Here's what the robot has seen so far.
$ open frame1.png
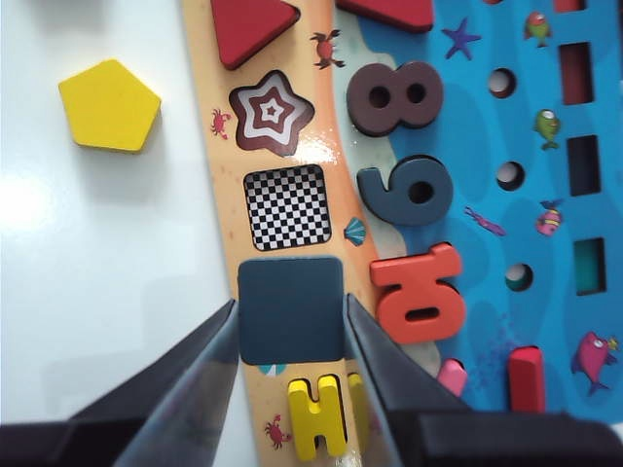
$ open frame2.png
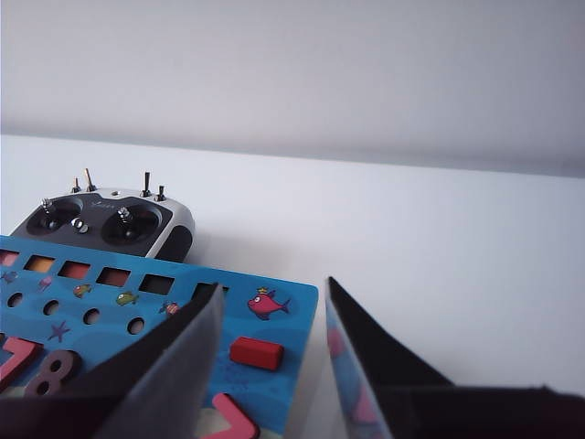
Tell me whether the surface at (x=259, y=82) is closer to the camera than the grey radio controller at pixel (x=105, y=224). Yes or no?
No
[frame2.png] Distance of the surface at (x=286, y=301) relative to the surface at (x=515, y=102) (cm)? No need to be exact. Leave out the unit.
36
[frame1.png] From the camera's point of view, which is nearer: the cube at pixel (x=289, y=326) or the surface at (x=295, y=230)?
cube at pixel (x=289, y=326)
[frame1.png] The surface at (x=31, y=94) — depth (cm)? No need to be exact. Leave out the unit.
17
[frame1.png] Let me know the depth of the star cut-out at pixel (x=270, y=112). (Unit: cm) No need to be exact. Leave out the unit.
19
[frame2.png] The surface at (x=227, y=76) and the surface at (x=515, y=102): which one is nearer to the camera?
surface at (x=515, y=102)
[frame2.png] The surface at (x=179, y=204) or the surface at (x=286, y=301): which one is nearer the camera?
surface at (x=286, y=301)
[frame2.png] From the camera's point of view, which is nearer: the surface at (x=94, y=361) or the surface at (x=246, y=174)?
surface at (x=94, y=361)
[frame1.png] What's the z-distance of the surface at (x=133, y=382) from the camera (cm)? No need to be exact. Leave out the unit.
9
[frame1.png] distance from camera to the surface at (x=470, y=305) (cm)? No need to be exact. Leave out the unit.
20
